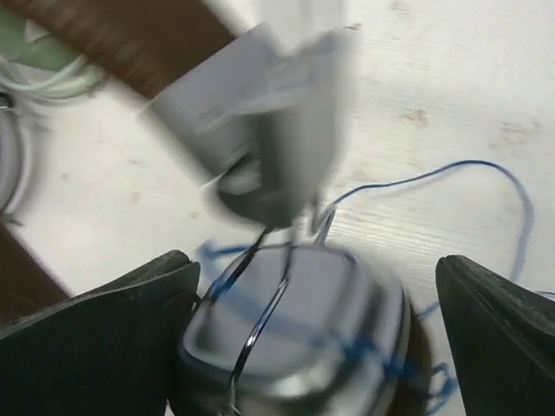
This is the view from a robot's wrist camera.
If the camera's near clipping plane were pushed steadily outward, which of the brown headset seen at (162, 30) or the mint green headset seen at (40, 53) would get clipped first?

the brown headset

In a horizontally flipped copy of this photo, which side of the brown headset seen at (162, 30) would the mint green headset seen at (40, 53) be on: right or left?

right

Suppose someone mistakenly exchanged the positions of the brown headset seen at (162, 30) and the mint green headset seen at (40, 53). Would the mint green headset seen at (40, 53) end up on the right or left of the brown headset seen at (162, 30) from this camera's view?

right

